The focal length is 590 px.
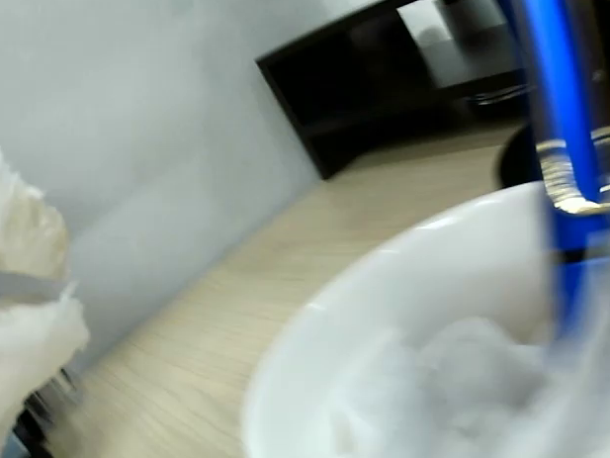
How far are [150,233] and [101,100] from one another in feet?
0.328

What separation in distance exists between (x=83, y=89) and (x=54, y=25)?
5.8cm

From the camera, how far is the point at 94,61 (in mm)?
372

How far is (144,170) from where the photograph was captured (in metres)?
0.387

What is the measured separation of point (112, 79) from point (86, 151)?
0.056 meters

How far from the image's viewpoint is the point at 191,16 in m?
0.417

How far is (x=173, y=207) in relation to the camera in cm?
39.6

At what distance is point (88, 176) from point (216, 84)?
0.398ft

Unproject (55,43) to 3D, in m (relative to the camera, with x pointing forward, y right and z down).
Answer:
(0.356, -0.178, -0.132)

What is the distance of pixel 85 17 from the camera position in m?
0.369

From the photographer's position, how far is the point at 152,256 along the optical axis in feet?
1.257

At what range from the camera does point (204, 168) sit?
0.411 meters

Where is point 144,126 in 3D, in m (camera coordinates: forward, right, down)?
(0.390, -0.112, -0.072)

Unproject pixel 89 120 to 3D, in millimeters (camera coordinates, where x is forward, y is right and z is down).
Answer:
(368, -147, -75)

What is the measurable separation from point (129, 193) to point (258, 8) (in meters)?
0.189

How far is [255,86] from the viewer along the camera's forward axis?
0.442 m

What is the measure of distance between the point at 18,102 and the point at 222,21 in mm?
177

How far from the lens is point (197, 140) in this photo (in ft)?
1.347
